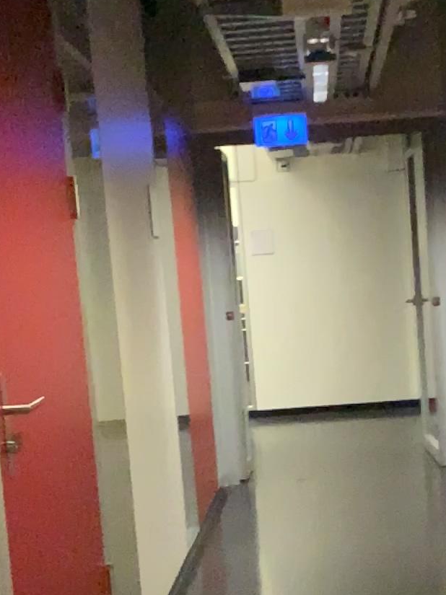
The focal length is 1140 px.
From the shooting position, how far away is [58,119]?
3.29 meters

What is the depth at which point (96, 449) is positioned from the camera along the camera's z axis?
3.45 m

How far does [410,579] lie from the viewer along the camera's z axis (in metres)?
4.60

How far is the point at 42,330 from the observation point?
2818 millimetres
